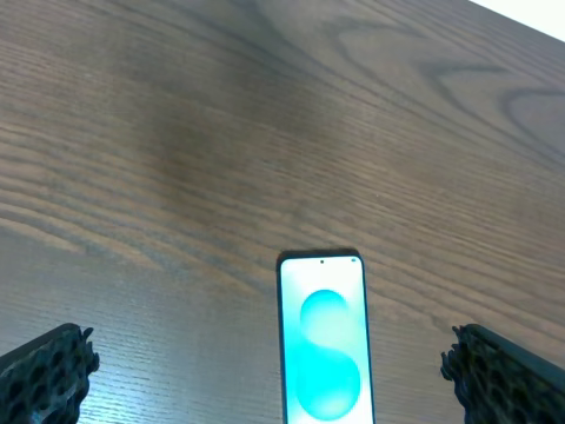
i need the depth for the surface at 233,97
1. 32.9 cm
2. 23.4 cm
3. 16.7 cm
1
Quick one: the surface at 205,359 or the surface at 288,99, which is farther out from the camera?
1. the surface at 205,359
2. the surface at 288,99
2
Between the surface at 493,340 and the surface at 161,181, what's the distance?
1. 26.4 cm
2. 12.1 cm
1
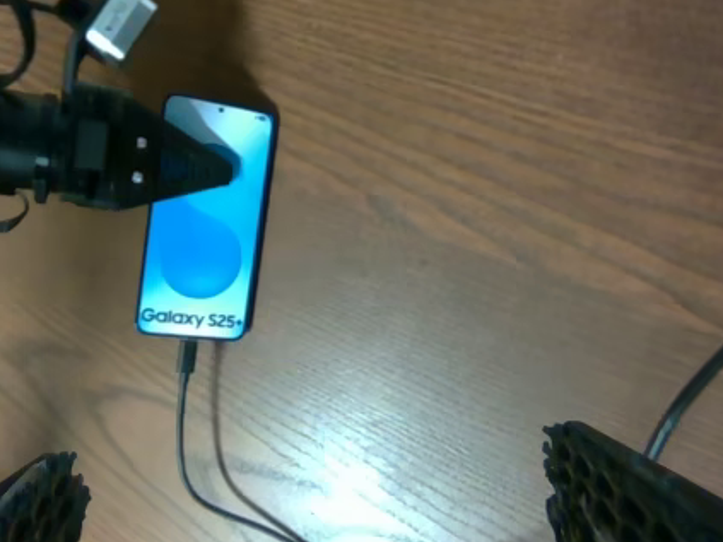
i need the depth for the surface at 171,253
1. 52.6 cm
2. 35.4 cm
2
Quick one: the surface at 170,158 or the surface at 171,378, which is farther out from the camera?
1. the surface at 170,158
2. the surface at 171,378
2
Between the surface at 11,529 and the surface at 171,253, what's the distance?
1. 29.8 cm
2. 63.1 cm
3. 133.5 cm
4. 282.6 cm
1
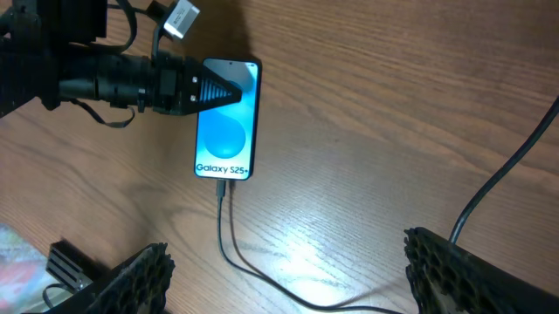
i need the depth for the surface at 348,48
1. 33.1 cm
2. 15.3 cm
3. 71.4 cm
1
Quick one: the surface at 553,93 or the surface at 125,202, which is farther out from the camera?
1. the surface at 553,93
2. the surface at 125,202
2
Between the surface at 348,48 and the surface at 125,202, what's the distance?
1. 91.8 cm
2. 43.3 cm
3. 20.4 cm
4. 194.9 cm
2
